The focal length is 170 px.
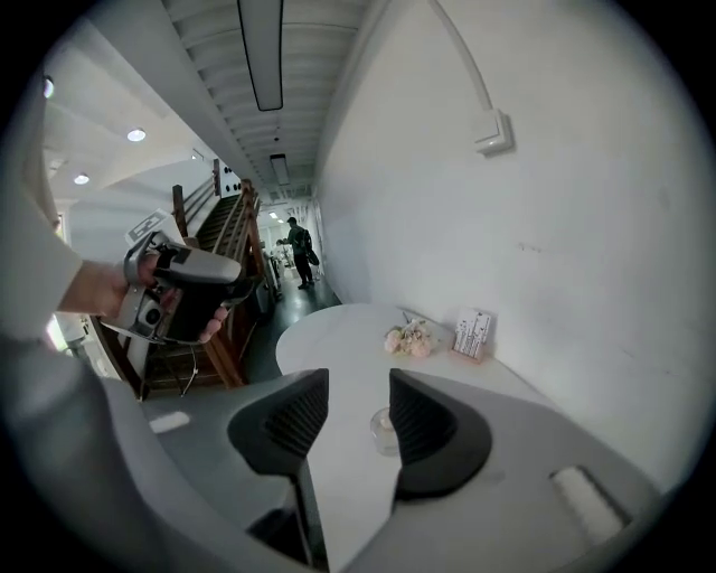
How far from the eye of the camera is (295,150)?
7.426ft

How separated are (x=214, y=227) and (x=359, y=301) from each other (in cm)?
351.4

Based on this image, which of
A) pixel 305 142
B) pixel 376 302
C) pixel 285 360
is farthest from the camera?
pixel 305 142

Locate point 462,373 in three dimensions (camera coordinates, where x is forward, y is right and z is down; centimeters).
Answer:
(38.1, 27.9, 23.9)

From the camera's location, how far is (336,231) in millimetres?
2132

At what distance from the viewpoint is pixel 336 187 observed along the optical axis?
1.717 m

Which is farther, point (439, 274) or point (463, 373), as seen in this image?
point (439, 274)

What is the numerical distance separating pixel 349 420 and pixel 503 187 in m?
0.634

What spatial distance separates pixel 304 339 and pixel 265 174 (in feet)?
12.228

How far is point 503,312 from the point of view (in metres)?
0.363

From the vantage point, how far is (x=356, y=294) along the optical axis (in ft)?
5.904

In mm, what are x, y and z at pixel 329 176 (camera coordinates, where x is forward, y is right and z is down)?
(1904, -359, -1351)

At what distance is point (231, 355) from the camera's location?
3.524 ft

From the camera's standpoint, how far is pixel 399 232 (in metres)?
0.775

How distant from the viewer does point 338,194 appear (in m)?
1.676

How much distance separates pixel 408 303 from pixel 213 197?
555.5cm

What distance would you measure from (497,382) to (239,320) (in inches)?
91.48

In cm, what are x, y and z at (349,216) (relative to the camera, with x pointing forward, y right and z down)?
(147.5, -7.7, -61.2)

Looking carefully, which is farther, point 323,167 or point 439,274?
point 323,167

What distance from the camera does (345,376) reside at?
1.447 feet

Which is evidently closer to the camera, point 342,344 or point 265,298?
point 342,344

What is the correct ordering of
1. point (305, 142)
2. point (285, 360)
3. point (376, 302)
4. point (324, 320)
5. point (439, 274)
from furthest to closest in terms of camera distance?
point (305, 142)
point (376, 302)
point (324, 320)
point (439, 274)
point (285, 360)

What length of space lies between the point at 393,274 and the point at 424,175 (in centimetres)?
53.4
